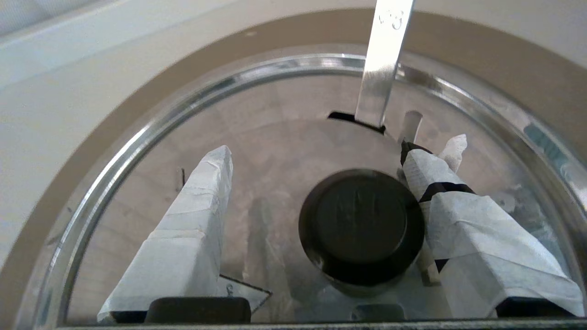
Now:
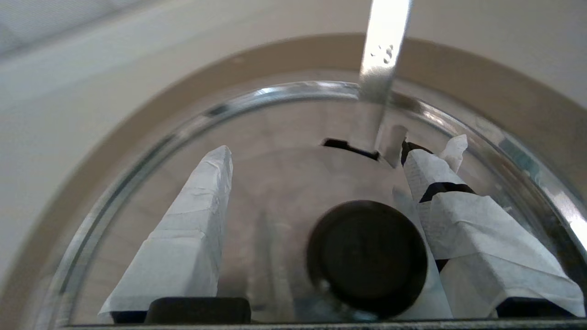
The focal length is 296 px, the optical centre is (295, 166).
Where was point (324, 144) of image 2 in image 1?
[330, 116]
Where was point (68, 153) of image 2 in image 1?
[84, 120]
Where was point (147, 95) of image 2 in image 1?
[162, 67]
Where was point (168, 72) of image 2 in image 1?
[183, 44]
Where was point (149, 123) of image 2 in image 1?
[161, 93]
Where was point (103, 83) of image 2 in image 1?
[121, 55]
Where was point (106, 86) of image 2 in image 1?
[123, 58]
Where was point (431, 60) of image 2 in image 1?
[451, 34]
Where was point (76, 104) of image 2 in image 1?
[94, 75]
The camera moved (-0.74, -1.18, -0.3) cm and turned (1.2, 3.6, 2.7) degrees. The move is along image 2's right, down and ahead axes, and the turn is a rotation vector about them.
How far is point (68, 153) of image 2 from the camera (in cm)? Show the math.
In image 1: (84, 120)
Lens distortion: small
With the camera's turn undone = (84, 120) rotated by (-1.2, -3.6, -2.7) degrees = (53, 135)
Parallax in y = 135 - 153 = -18 px
Pixels from centre = 135 - 166 = -31 px
Depth = (focal length * move down - pixels from centre * move ahead) / parallax = (296 * (-1.18) - (-31) * (-0.3)) / (-18) = (-349.28 - 9.3) / (-18) = -358.58 / (-18) = 19.9 cm
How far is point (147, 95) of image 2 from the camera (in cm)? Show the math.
In image 1: (162, 67)
Lens distortion: small
With the camera's turn undone = (162, 67) rotated by (-1.2, -3.6, -2.7) degrees = (135, 78)
Parallax in y = 78 - 95 = -17 px
Pixels from centre = 78 - 166 = -88 px
Depth = (focal length * move down - pixels from centre * move ahead) / parallax = (296 * (-1.18) - (-88) * (-0.3)) / (-17) = (-349.28 - 26.4) / (-17) = -375.68 / (-17) = 22.1 cm
